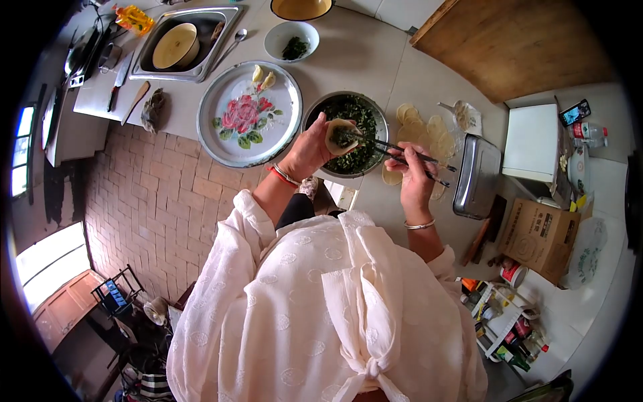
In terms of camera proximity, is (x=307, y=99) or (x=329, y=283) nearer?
(x=329, y=283)

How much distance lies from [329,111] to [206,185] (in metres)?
1.159

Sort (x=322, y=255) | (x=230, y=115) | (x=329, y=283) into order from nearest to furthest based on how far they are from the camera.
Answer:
(x=329, y=283), (x=322, y=255), (x=230, y=115)

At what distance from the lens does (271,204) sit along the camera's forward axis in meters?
0.363

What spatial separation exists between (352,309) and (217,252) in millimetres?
251

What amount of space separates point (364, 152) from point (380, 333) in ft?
1.524

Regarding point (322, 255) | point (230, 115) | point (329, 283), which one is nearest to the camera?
point (329, 283)

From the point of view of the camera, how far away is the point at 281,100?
0.518 meters

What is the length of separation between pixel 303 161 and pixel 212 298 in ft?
0.880

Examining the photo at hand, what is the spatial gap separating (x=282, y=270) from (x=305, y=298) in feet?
0.146

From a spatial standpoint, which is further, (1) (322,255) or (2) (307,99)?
(2) (307,99)

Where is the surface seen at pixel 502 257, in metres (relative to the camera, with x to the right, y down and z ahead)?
(0.824, 0.261, 0.685)

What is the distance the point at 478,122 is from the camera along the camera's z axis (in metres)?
0.568

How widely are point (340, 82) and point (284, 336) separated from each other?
60.5 cm

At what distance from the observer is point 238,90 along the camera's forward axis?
501mm

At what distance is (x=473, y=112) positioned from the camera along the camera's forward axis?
0.546 m

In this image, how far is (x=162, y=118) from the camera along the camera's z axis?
0.479 meters

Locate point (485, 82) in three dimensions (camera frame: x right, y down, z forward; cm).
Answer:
(59.0, -44.9, 49.7)

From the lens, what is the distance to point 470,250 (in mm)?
658

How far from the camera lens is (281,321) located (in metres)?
0.166

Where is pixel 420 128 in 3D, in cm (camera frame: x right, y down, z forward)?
(28.6, -22.9, 56.1)

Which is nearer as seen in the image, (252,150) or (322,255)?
(322,255)

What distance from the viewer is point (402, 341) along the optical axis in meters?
0.169
